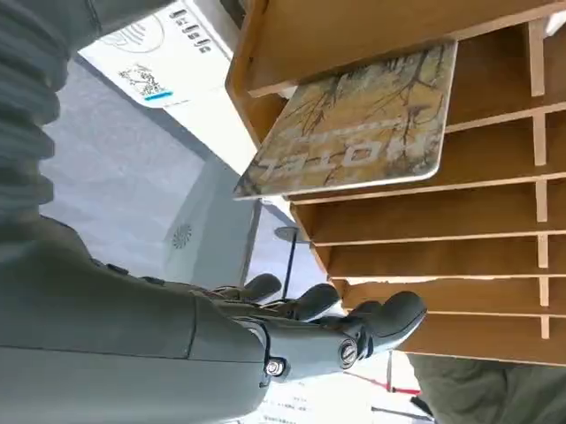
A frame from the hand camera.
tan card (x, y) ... (x=358, y=124)
